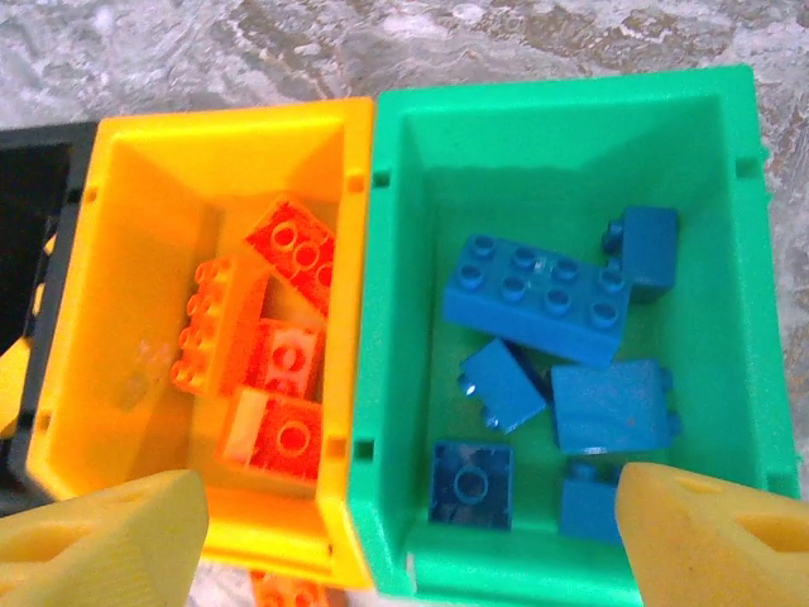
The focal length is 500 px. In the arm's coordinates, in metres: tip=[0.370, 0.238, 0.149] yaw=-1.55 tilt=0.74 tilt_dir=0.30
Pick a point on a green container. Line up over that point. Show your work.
Green container: at (535, 163)
Spot straight below the gripper: (476, 461)
Gap right in the picture ≈ 0.031 m
Gap up in the picture ≈ 0.111 m
Picture right, in the arm's axes = (cos(yaw), sin(yaw)) = (cos(-1.55), sin(-1.55)) = (0.021, -1.000)
Picture up, in the arm's axes = (-sin(yaw), cos(yaw)) = (1.000, 0.021)
Move = gap right * picture right + gap up * picture up = 0.031 * (0.021, -1.000) + 0.111 * (1.000, 0.021) = (0.112, -0.029) m
Target = tip + move = (0.370, 0.238) + (0.112, -0.029) = (0.482, 0.209) m
Distance to move = sqrt(0.112^2 + (-0.029)^2) = 0.116 m
Already lined up (within 0.02 m)? 0.116 >= 0.02, so no
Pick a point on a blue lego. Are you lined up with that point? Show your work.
Blue lego: at (535, 297)
Spot straight below the gripper: (476, 461)
Gap right in the picture ≈ 0.026 m
Gap up in the picture ≈ 0.057 m
Picture right, in the arm's axes = (cos(yaw), sin(yaw)) = (cos(-1.55), sin(-1.55)) = (0.021, -1.000)
Picture up, in the arm's axes = (-sin(yaw), cos(yaw)) = (1.000, 0.021)
Move = gap right * picture right + gap up * picture up = 0.026 * (0.021, -1.000) + 0.057 * (1.000, 0.021) = (0.058, -0.025) m
Target = tip + move = (0.370, 0.238) + (0.058, -0.025) = (0.428, 0.213) m
Distance to move = sqrt(0.058^2 + (-0.025)^2) = 0.063 m
Lined up (within 0.02 m)? 0.063 >= 0.02, so no
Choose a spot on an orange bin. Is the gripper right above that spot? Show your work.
Orange bin: at (181, 183)
Spot straight below the gripper: (476, 461)
Gap right in the picture ≈ -0.124 m
Gap up in the picture ≈ 0.123 m
Picture right, in the arm's axes = (cos(yaw), sin(yaw)) = (cos(-1.55), sin(-1.55)) = (0.021, -1.000)
Picture up, in the arm's axes = (-sin(yaw), cos(yaw)) = (1.000, 0.021)
Move = gap right * picture right + gap up * picture up = -0.124 * (0.021, -1.000) + 0.123 * (1.000, 0.021) = (0.120, 0.127) m
Target = tip + move = (0.370, 0.238) + (0.120, 0.127) = (0.490, 0.365) m
Distance to move = sqrt(0.120^2 + 0.127^2) = 0.175 m
Lined up (within 0.02 m)? 0.175 >= 0.02, so no
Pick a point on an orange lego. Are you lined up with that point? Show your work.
Orange lego: at (291, 237)
Spot straight below the gripper: (476, 461)
Gap right in the picture ≈ -0.083 m
Gap up in the picture ≈ 0.104 m
Picture right, in the arm's axes = (cos(yaw), sin(yaw)) = (cos(-1.55), sin(-1.55)) = (0.021, -1.000)
Picture up, in the arm's axes = (-sin(yaw), cos(yaw)) = (1.000, 0.021)
Move = gap right * picture right + gap up * picture up = -0.083 * (0.021, -1.000) + 0.104 * (1.000, 0.021) = (0.102, 0.085) m
Target = tip + move = (0.370, 0.238) + (0.102, 0.085) = (0.472, 0.323) m
Distance to move = sqrt(0.102^2 + 0.085^2) = 0.133 m
Lined up (within 0.02 m)? 0.133 >= 0.02, so no
